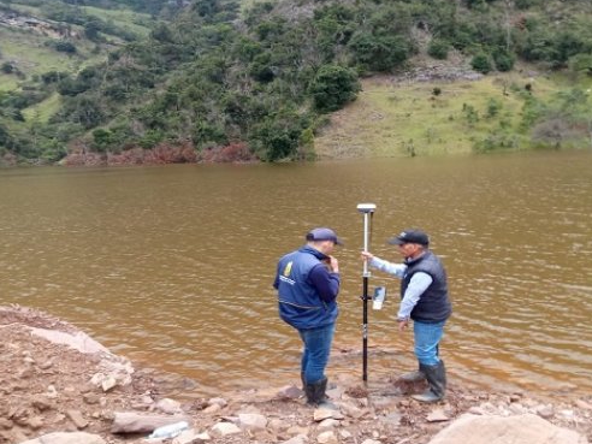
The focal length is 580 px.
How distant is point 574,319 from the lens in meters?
13.2

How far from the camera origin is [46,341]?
34.8ft

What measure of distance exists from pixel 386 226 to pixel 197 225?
32.5 feet

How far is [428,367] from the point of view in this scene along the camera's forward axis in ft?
27.9

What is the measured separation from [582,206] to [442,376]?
23.9 m

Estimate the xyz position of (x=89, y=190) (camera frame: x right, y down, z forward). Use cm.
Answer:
(-1832, -277, 5141)

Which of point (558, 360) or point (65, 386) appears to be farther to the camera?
point (558, 360)

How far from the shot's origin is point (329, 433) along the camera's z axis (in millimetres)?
7127

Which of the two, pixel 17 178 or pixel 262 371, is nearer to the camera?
pixel 262 371

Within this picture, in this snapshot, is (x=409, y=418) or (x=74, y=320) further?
(x=74, y=320)

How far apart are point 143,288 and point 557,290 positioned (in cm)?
1224

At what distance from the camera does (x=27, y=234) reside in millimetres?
29289

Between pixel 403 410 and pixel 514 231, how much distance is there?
17.4 metres

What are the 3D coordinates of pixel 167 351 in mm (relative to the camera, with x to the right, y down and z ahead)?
(-2834, 2876, 12718)

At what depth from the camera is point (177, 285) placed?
18374mm

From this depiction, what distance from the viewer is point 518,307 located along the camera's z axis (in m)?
14.4

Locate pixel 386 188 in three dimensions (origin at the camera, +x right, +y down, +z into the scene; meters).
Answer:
(6.47, -2.39, 40.89)

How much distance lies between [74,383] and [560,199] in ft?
95.9

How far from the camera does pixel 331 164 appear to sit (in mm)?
71258

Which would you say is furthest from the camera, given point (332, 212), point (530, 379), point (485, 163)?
point (485, 163)

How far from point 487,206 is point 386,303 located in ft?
56.9

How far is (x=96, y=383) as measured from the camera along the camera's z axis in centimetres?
936

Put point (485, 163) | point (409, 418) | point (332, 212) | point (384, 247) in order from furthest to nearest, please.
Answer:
point (485, 163), point (332, 212), point (384, 247), point (409, 418)
